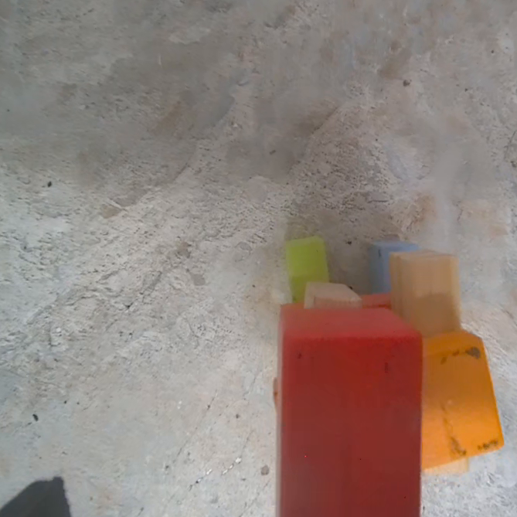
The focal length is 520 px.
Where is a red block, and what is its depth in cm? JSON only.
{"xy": [348, 355], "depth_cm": 10.6}
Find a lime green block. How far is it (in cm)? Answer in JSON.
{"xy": [307, 267], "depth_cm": 19.5}
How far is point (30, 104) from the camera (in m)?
0.219
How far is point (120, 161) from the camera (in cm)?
22.1
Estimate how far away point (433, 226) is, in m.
0.228
